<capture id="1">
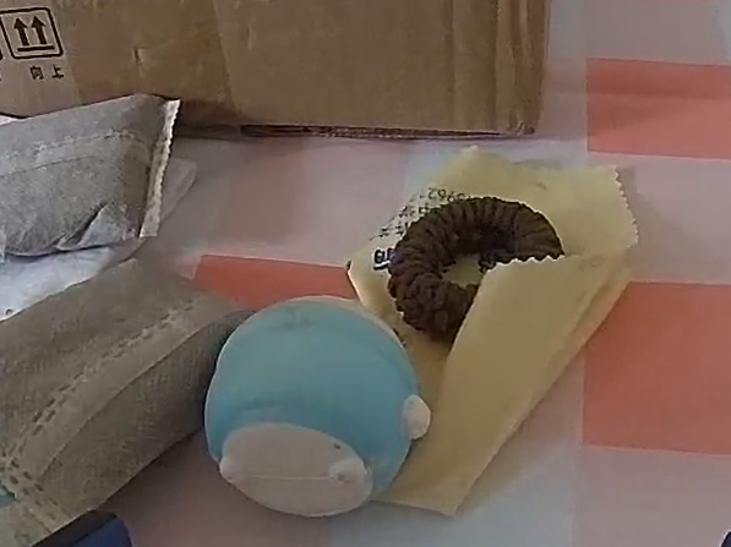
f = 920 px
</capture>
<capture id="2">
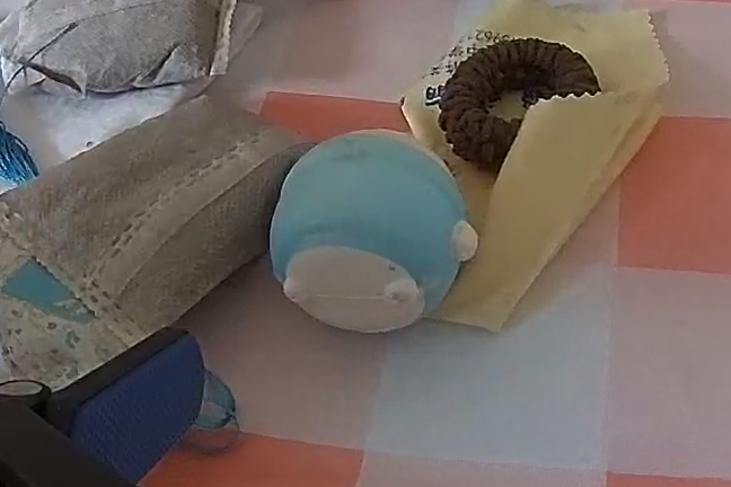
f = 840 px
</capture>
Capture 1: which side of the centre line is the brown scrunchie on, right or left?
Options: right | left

right

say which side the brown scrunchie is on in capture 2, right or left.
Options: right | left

right

